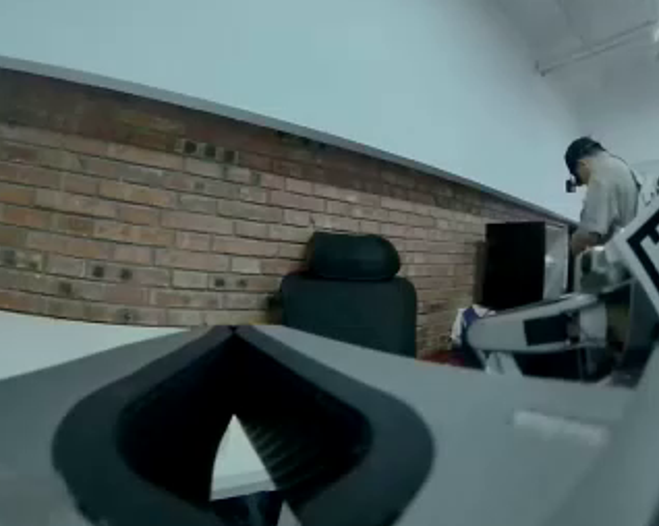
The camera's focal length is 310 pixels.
What distance is pixel (407,164) from the camera at?
133.6 cm

Guess how far pixel (456,239) is from the lens.
176.9 cm

I'm trying to tell which is farther from the camera, pixel (210,110) or pixel (355,3).
Pixel (355,3)

Range to pixel (411,346)?
114.6 cm

Pixel (63,102) — depth?
56.1 cm

Depth estimate for pixel (398,299), please.
117.8 cm

